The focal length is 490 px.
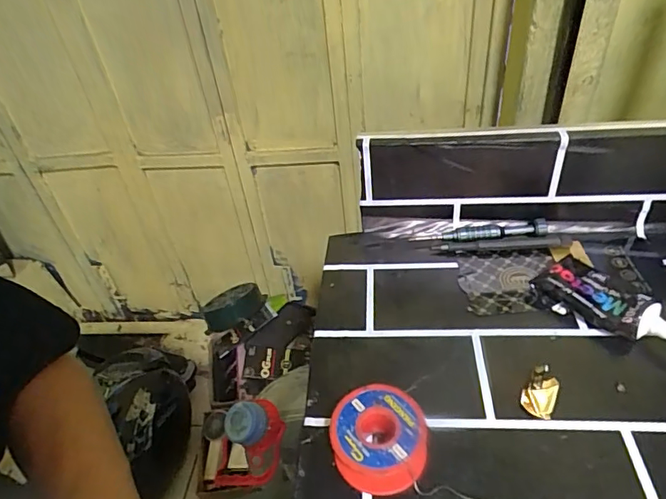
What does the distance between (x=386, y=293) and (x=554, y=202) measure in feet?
0.526

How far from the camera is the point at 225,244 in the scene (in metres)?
1.216

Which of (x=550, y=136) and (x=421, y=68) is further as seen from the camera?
(x=421, y=68)

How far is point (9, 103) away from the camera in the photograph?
1003 mm

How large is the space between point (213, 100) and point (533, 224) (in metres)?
0.747

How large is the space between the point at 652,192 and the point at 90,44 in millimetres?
950

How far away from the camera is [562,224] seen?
0.416m

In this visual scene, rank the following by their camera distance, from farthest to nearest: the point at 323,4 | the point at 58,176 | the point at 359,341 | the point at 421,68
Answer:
the point at 58,176, the point at 421,68, the point at 323,4, the point at 359,341

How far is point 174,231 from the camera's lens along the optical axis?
3.957ft

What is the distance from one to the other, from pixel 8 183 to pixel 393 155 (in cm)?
107.9

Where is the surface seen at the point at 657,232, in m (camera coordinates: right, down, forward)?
(0.274, -0.014, 0.410)

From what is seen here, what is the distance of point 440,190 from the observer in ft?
1.340

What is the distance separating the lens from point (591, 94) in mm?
716

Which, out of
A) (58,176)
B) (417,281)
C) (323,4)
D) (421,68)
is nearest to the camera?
(417,281)

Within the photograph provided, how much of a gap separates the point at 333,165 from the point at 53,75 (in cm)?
58.5

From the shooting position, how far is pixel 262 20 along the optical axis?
85.1 cm

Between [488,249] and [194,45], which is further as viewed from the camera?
[194,45]

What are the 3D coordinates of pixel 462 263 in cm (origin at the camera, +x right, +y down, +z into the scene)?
(10.7, 1.1, 40.2)

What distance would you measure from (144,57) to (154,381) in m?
0.676

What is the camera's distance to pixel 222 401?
3.608 ft

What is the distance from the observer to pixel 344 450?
10.61 inches

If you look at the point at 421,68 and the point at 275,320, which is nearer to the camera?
the point at 421,68

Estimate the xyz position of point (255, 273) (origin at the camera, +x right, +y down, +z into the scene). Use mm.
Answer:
(-199, 61, 1252)
